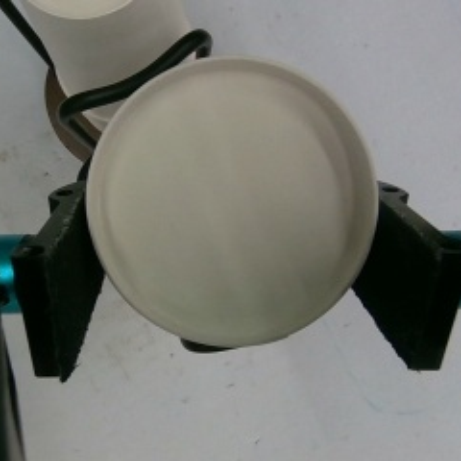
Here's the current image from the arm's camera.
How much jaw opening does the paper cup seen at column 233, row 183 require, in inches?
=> ~2.4 in
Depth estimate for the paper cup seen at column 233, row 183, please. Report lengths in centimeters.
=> ~9.2 cm
